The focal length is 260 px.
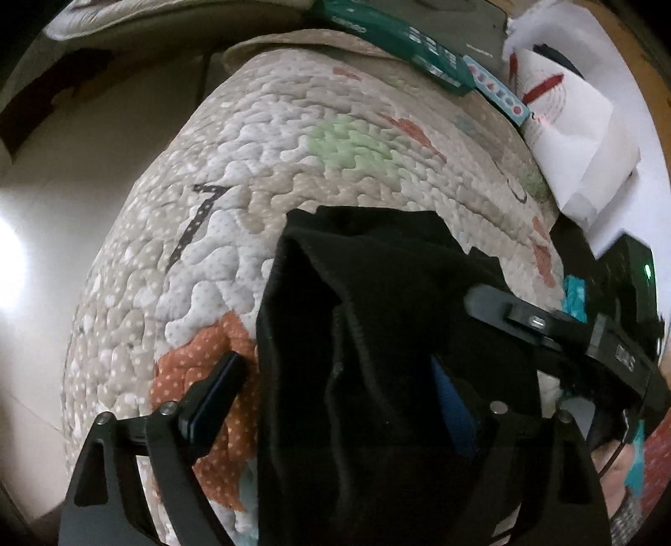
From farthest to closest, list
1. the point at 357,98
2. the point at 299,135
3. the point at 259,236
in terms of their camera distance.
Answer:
the point at 357,98 > the point at 299,135 > the point at 259,236

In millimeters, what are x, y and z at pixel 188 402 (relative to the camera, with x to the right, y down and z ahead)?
(-48, 39, 68)

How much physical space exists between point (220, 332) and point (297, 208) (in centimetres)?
8.5

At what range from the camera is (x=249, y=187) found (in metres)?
0.146

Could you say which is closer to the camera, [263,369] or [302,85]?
[263,369]

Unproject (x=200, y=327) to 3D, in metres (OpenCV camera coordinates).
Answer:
(-0.064, 0.021, 0.110)

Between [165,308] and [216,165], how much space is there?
9.9 cm

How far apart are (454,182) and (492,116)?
354mm

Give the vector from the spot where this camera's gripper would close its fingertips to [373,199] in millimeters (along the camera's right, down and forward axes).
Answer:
(29, -96, 53)

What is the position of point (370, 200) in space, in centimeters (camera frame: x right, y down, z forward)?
(2.6, -6.1, 18.2)

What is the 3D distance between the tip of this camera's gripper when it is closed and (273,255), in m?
0.059

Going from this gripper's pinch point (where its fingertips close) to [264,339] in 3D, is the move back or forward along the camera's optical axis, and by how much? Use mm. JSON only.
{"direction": "back", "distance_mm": 22}

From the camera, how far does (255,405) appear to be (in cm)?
10.4

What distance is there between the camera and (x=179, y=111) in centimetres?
54.1

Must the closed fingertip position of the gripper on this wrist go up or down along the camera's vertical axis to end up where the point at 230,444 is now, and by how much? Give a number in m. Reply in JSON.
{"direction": "down", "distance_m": 0.038}

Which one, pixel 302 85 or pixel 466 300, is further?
pixel 302 85

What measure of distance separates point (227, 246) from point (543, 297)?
16.93 inches

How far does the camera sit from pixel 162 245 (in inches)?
4.76

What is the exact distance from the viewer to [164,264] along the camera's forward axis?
0.117m

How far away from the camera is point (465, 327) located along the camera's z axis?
0.375 feet

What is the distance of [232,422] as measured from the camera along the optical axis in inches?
3.85

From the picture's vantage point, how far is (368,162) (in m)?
0.201

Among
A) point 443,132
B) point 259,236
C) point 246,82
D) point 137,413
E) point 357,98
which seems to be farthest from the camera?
point 443,132

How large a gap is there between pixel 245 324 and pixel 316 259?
4.8 cm

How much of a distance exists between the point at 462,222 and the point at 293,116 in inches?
7.99

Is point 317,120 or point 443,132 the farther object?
point 443,132

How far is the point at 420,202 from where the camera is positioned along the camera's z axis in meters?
0.219
